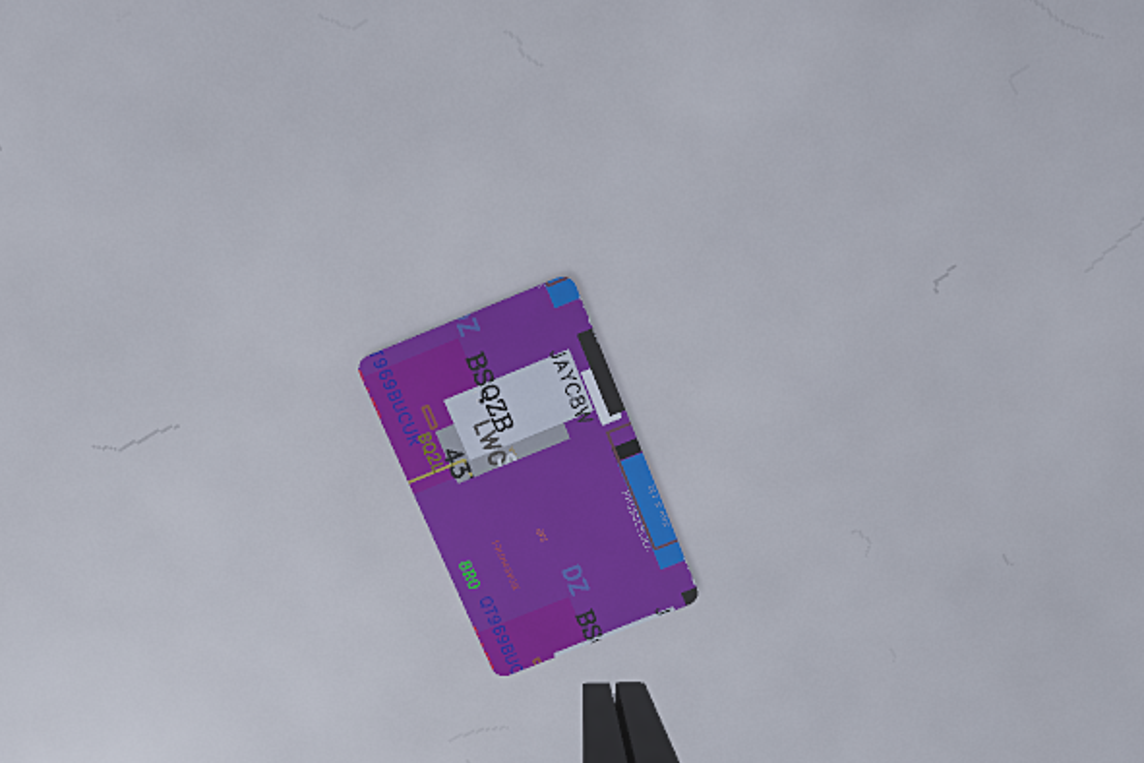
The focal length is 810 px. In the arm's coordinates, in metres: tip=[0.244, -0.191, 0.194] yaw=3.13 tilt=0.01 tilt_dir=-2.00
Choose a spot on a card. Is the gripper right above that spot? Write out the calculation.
Card: pixel (529, 477)
Spot straight below the gripper: (559, 463)
Gap right in the picture ≈ -0.007 m
Gap up in the picture ≈ -0.003 m
Picture right, in the arm's axes = (cos(yaw), sin(yaw)) = (cos(3.13), sin(3.13)) = (-1.000, 0.012)
Picture up, in the arm's axes = (-sin(yaw), cos(yaw)) = (-0.012, -1.000)
Move = gap right × picture right + gap up × picture up = -0.007 × (-1.000, 0.012) + (-0.003) × (-0.012, -1.000) = (0.007, 0.003) m
Goal = tip + move = (0.244, -0.191) + (0.007, 0.003) = (0.251, -0.188) m
Length of the move = √(0.007² + 0.003²) = 0.008 m
Lined up (within 0.02 m)? 0.008 < 0.02, so yes
